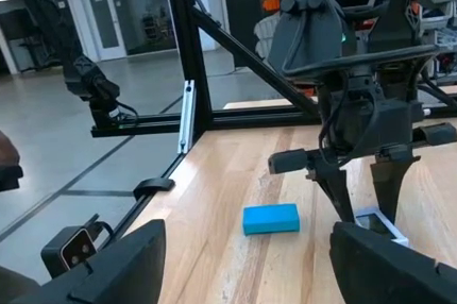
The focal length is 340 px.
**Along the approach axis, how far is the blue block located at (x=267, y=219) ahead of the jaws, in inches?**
9.6 inches.

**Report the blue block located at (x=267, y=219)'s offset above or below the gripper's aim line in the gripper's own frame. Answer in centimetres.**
Down by 12.6 centimetres.

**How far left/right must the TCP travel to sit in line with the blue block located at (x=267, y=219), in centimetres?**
Right by 4.9 centimetres.

